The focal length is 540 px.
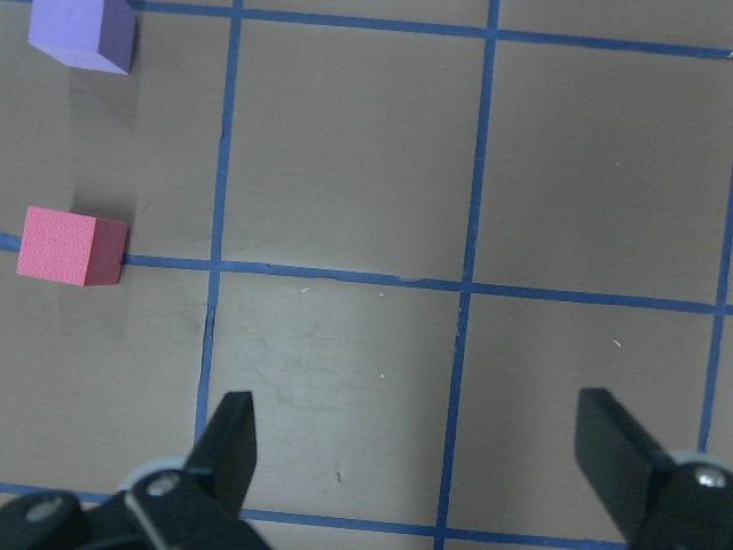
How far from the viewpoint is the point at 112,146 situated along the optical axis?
51.0cm

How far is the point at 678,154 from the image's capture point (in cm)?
50.1

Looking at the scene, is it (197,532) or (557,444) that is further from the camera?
(557,444)

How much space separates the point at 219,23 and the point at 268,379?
1.120 ft

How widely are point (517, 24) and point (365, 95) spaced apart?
0.512ft

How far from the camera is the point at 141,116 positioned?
0.509m

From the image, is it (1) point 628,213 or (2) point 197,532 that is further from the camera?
(1) point 628,213

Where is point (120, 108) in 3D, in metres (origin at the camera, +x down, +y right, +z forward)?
(-0.157, -0.243, 0.509)

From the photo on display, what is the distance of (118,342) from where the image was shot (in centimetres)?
51.5

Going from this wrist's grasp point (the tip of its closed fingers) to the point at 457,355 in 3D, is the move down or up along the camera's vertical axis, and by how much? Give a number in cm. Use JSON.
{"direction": "down", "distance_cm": 4.0}

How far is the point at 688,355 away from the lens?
19.92 inches

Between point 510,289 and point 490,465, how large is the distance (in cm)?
17.0

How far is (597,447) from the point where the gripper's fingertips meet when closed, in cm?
5.1

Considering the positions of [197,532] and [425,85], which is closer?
[197,532]

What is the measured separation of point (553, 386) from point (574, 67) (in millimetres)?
301

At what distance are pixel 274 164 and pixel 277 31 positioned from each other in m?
0.125

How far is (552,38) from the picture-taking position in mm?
500

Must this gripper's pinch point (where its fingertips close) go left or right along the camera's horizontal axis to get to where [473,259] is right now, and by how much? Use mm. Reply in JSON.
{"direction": "right", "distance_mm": 81}

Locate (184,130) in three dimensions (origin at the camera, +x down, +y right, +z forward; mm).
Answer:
(-136, -181, 508)

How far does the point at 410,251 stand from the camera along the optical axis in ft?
1.667

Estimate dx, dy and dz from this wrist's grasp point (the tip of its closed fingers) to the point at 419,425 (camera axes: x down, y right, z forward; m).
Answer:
(0.107, 0.031, 0.353)

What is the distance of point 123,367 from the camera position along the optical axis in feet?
1.692

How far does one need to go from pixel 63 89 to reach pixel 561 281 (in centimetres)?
50.8

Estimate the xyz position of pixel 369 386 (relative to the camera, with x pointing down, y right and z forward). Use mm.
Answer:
(108, -6, 512)

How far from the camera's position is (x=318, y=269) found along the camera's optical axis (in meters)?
0.510
